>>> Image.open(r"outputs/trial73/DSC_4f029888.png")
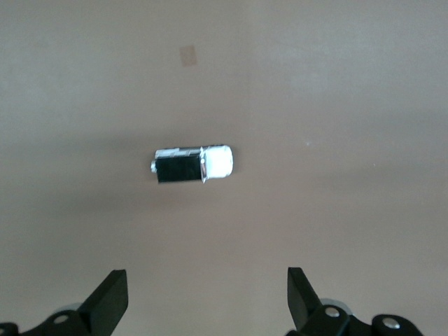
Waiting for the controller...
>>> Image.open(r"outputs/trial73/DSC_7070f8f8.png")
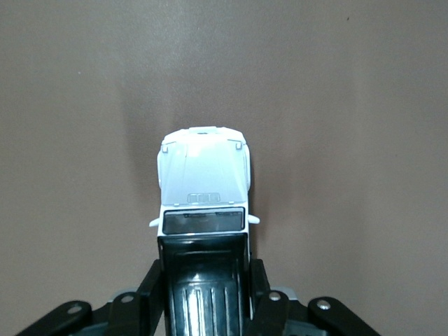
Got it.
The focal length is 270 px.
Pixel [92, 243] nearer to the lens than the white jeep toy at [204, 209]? nope
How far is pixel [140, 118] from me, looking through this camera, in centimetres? 16.8 centimeters
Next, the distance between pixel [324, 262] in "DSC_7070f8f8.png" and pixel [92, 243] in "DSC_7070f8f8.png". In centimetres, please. 15.5 centimeters
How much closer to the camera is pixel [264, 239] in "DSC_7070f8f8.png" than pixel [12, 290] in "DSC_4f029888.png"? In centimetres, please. 35.6 centimeters
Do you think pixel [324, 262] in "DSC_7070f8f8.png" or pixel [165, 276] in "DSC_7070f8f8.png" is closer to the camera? pixel [165, 276] in "DSC_7070f8f8.png"
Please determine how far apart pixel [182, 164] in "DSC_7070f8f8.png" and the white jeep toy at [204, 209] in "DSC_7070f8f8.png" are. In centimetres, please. 2.7 centimeters
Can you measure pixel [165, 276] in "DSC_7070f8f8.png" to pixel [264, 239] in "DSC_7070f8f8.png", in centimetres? 7.1 centimeters
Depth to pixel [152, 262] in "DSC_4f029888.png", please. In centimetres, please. 52.8 centimeters
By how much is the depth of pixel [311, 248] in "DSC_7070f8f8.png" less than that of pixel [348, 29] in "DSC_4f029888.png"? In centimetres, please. 23.5 centimeters
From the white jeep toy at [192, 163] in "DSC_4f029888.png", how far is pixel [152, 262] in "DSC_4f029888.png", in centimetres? 23.2 centimeters
